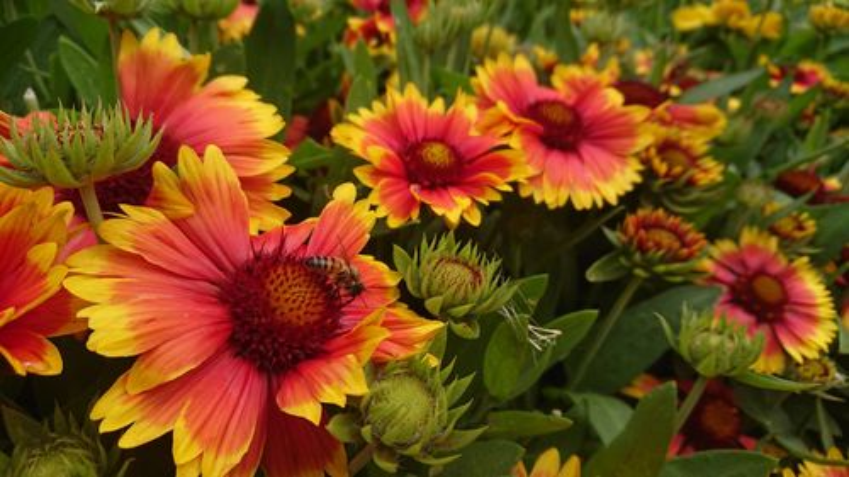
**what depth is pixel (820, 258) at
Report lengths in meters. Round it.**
0.41

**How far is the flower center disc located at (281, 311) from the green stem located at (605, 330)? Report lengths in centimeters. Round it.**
13

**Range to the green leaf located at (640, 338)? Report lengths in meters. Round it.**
0.36

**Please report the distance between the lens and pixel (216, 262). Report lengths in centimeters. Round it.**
26

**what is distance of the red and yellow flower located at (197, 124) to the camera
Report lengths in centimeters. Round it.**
30

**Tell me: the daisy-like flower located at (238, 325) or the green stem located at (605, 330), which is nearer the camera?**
daisy-like flower

